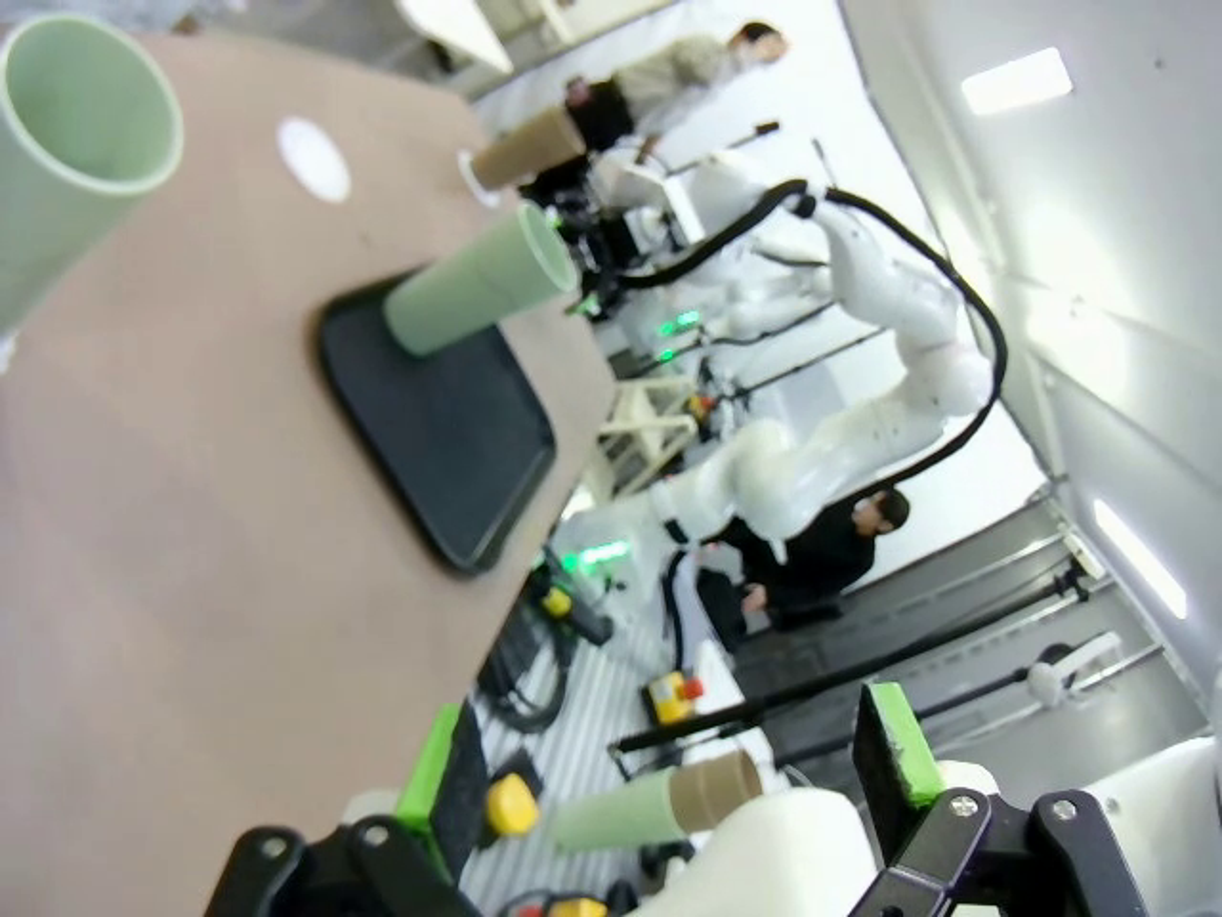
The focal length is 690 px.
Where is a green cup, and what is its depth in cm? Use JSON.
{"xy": [516, 268], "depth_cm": 55.1}
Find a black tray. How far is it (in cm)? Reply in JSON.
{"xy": [451, 425], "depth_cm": 64.4}
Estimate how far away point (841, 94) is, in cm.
339.3
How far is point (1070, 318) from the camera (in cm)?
309.4
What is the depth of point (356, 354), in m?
0.541
